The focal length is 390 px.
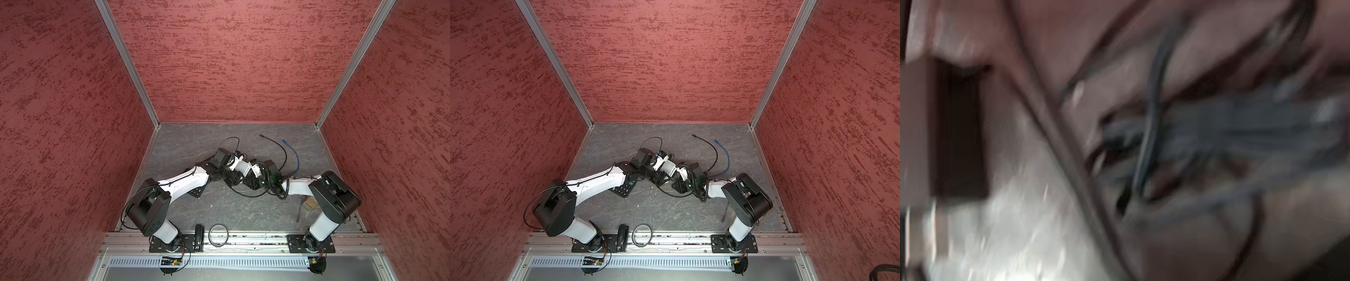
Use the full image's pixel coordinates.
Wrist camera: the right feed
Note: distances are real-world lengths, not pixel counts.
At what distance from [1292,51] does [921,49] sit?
14.1cm

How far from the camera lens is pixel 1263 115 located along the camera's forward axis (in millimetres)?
107

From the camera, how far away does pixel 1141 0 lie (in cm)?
12.4

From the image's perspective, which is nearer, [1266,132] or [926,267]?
[1266,132]

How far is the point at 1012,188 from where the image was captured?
131 mm

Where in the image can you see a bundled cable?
(1245, 130)

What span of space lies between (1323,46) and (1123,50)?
5.1cm

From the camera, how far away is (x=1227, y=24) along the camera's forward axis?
114 millimetres

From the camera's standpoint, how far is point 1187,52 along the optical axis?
11.7 centimetres

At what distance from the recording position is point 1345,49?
0.341ft

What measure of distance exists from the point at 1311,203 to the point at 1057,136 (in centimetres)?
7.0

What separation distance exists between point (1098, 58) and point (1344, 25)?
0.208 ft

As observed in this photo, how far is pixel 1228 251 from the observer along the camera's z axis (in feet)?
0.350

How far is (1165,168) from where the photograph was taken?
114 mm

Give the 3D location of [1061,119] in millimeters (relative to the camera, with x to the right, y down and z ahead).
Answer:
(-22, -7, 128)

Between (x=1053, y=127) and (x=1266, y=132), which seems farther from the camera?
(x=1053, y=127)

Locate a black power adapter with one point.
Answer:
[928,135]

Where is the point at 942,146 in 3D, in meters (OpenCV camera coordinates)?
(-0.059, 0.002, 0.119)
